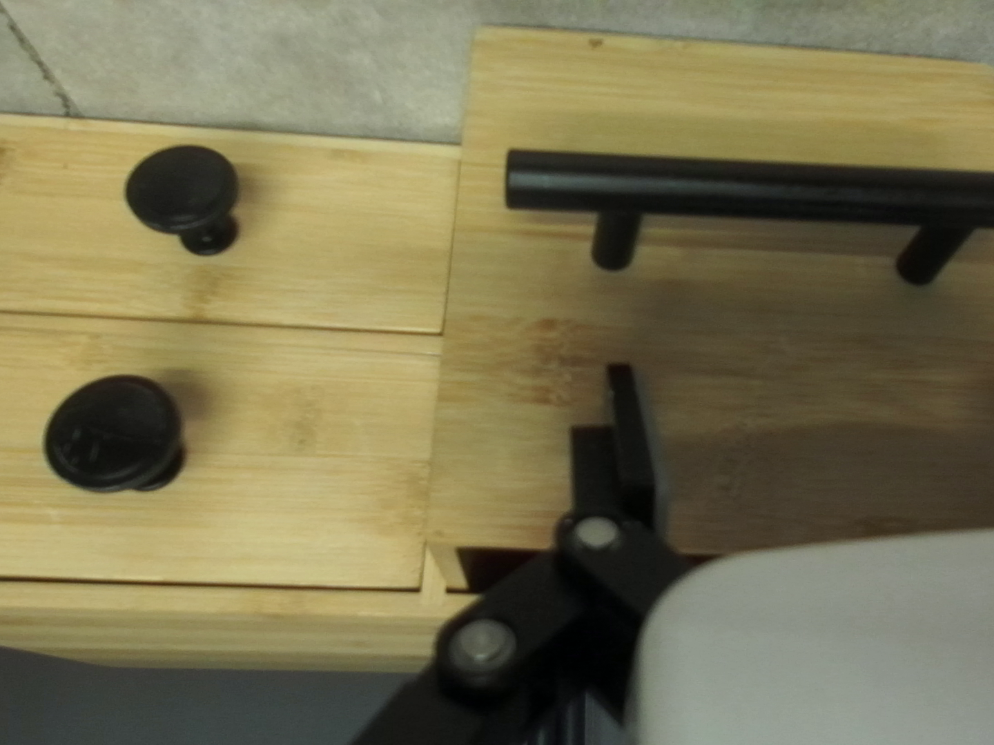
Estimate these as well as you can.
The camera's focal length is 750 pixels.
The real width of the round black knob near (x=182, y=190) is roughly 32 millimeters.
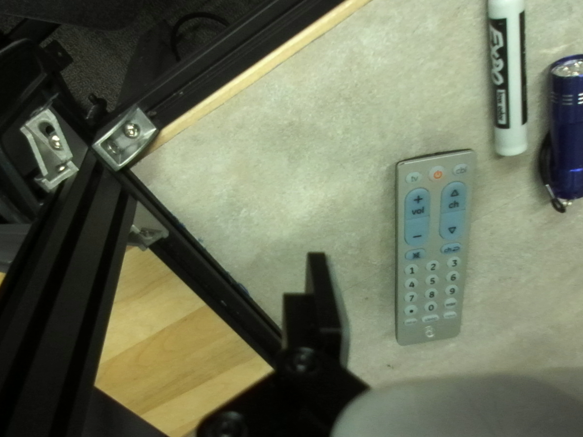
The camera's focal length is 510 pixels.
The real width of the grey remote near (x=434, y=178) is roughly 49 millimeters.
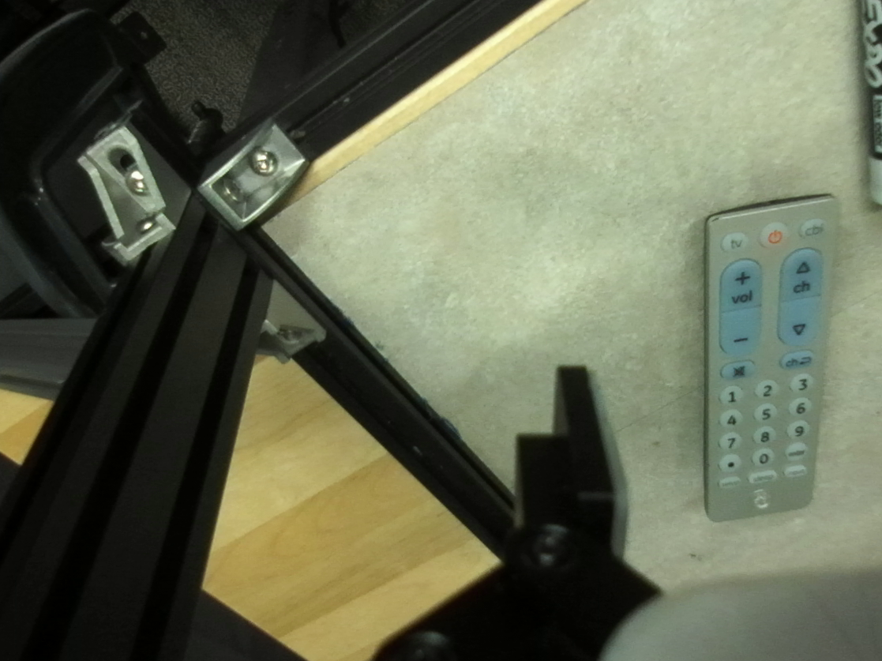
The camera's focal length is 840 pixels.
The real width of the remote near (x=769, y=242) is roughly 47 millimeters.
